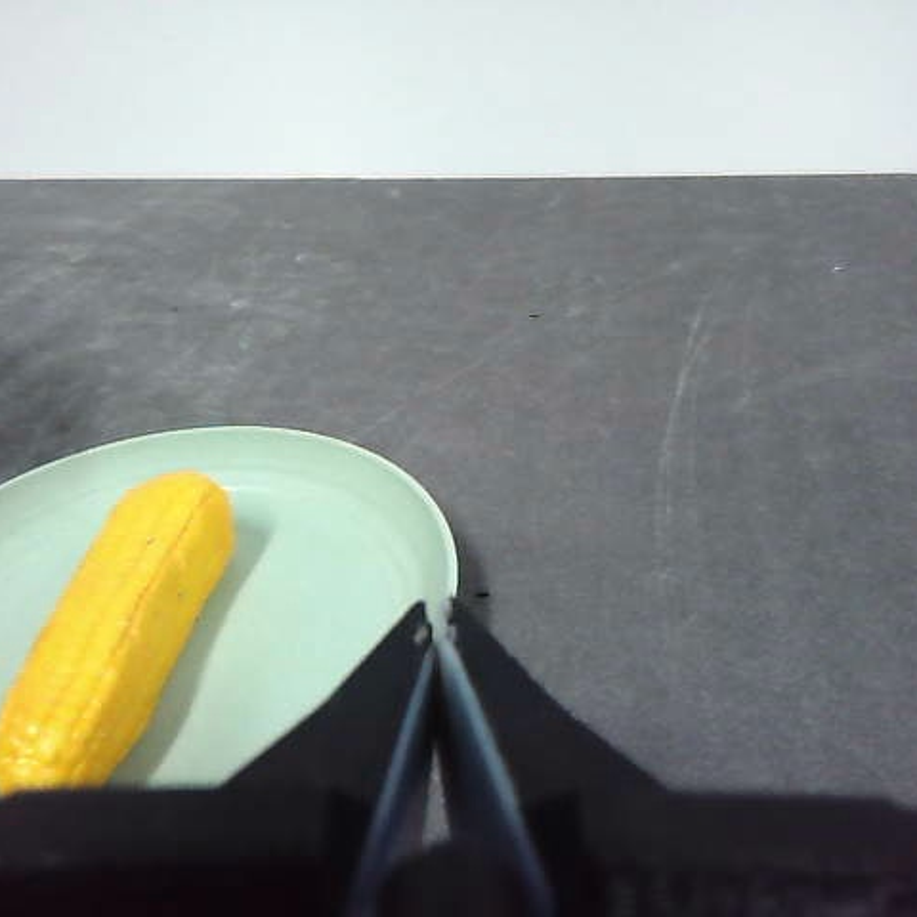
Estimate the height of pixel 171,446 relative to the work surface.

0.9 inches

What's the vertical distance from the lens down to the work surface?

8.5 inches

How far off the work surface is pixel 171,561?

1.5 inches

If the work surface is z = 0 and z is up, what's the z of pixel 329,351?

0.0 inches

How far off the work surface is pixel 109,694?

1.3 inches

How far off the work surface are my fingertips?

4.8 inches

